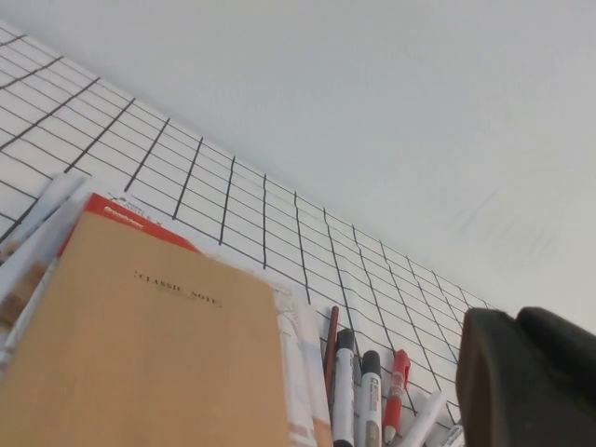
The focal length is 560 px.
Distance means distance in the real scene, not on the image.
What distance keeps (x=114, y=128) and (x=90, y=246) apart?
293 millimetres

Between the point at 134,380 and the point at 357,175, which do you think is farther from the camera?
the point at 357,175

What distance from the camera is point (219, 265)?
401 mm

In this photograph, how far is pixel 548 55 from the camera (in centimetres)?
68.6

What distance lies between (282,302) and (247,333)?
8.9 cm

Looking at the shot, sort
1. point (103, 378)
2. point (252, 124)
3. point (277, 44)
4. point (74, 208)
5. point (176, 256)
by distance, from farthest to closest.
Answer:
point (252, 124) > point (277, 44) > point (74, 208) > point (176, 256) > point (103, 378)

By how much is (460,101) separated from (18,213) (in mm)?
536

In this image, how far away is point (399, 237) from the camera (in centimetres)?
80.7

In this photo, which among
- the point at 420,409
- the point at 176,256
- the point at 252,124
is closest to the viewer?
the point at 176,256

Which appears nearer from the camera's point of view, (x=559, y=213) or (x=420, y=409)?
(x=420, y=409)

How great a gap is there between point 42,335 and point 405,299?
0.480 metres

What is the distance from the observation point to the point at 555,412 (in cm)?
7.4

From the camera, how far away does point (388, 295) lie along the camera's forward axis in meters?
0.650

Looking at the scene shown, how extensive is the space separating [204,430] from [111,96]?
0.518 m

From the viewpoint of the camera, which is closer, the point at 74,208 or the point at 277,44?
the point at 74,208

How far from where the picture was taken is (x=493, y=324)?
104mm

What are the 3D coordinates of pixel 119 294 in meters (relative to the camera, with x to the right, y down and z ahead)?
(-0.097, 0.036, 0.317)

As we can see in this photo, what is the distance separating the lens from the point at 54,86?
0.610 meters

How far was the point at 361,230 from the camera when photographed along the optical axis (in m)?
0.798

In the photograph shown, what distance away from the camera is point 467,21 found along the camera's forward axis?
0.670 m

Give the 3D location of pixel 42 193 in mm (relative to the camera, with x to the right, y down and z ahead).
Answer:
(-186, -28, 424)

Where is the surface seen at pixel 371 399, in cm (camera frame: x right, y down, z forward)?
(5.8, 12.4, 41.5)

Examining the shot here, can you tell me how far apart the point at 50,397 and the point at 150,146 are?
41.9cm
